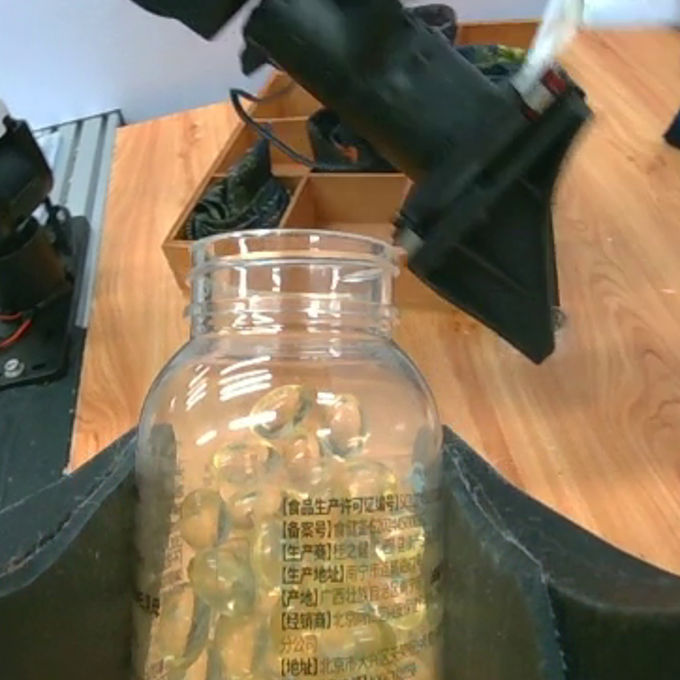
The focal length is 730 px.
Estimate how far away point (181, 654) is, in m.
0.102
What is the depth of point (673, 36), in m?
0.710
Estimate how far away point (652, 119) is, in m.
0.619
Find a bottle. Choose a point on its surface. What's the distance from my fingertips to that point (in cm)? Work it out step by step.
Where the fingertips would meet: at (295, 441), depth: about 14.9 cm
Bottle: at (288, 541), depth: about 10.0 cm
Ahead = object depth - fingertip depth = 10.0 - 14.9 = -4.9 cm
Right of the fingertips: about 0.1 cm
Down from the fingertips: about 0.7 cm
Distance = sqrt(ahead^2 + right^2 + down^2) = sqrt((-4.9)^2 + 0.1^2 + 0.7^2) = 5.0 cm
